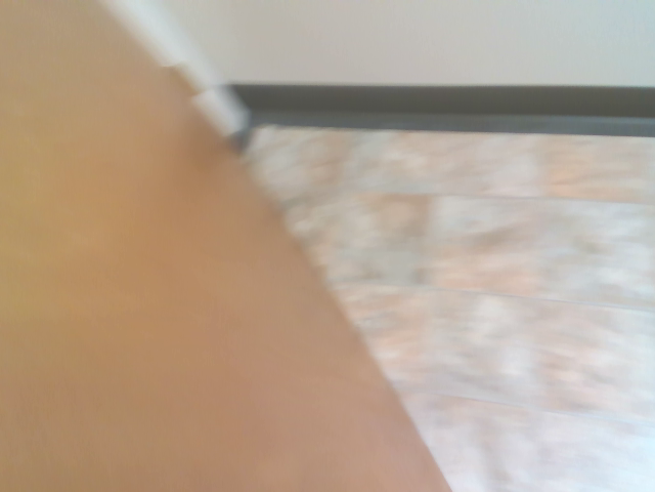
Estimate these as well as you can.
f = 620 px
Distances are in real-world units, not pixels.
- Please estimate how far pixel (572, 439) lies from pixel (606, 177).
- 495 mm
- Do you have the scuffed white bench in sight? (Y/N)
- N
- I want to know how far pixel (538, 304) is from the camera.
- 1133 mm
